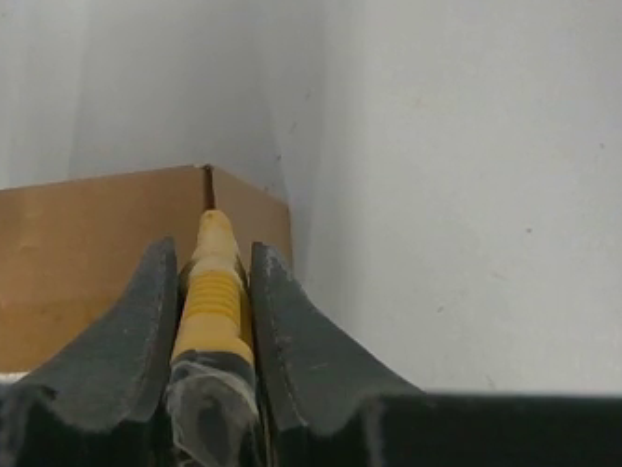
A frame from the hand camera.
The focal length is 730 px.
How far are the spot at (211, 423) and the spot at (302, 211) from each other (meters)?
0.238 meters

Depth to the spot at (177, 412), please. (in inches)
3.3 inches

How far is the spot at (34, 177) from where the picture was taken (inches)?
13.7 inches

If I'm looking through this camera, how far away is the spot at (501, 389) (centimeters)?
29.2 centimeters

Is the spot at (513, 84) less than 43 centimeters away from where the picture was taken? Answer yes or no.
yes

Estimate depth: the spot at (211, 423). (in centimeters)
8.1 centimeters

